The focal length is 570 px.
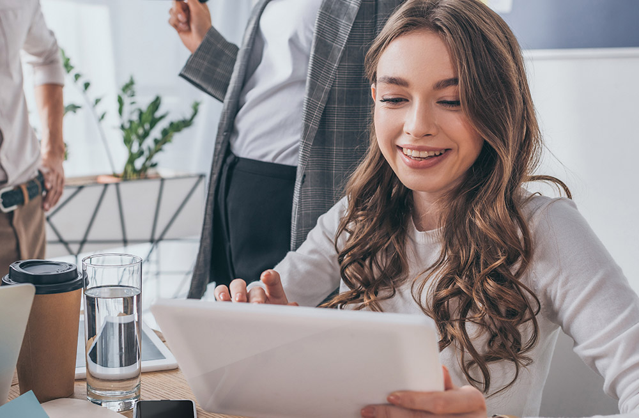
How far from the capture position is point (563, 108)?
1776 millimetres

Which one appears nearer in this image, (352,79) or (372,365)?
(372,365)

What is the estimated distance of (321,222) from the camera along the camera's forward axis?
1.30 meters

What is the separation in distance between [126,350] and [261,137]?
3.18 ft

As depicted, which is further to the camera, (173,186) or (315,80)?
(173,186)

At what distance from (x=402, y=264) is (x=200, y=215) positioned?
1.84 m

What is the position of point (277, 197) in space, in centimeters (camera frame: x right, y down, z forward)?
(-12, -3, 158)

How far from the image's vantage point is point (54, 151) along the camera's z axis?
6.58ft

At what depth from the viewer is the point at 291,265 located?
4.04 ft

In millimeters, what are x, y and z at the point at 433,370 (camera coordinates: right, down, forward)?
(110, 156, 551)

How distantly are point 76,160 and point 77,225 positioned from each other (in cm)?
67

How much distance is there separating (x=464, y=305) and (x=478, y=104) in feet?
1.13

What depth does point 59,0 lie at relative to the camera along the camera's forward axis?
273 centimetres

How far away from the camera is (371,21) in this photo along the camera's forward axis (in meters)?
1.47

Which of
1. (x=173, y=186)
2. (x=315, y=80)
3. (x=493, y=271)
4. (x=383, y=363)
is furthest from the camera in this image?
(x=173, y=186)

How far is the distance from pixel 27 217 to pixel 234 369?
4.58 feet

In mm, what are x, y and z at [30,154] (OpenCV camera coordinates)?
(-864, -164, 1709)

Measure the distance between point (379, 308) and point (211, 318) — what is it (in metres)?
0.57

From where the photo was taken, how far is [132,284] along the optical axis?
0.72 metres

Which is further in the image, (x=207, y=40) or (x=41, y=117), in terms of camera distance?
(x=41, y=117)

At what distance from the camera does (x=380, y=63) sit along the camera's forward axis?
1.05 m

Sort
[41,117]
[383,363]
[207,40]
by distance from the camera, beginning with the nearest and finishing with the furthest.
[383,363] → [207,40] → [41,117]

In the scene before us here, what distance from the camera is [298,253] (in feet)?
4.16
